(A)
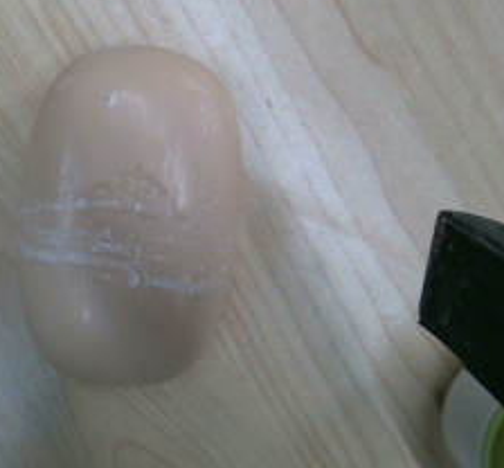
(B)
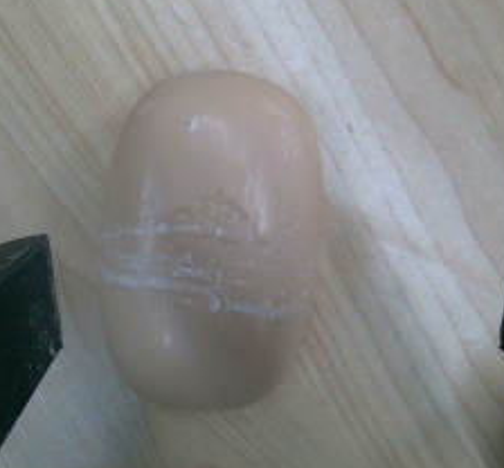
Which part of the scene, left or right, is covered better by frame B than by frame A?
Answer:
Left
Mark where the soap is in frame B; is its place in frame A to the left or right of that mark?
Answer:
Left
